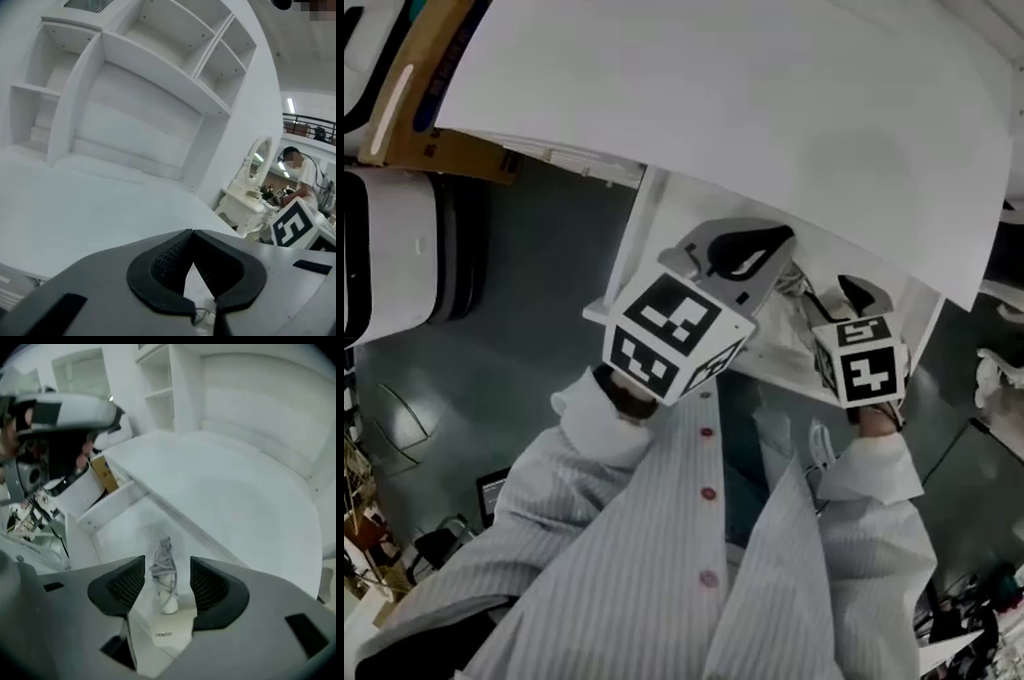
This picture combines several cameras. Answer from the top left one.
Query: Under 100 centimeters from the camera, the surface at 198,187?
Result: yes
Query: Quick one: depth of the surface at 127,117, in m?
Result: Close to 0.614 meters.
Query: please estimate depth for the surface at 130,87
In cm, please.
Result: It's roughly 55.8 centimeters from the lens.
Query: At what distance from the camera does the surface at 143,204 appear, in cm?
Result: That's 39.8 centimeters.
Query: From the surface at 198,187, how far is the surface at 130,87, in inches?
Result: Estimated: 27.5 inches.
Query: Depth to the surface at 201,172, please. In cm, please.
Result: The surface at 201,172 sits about 66.8 centimeters away.
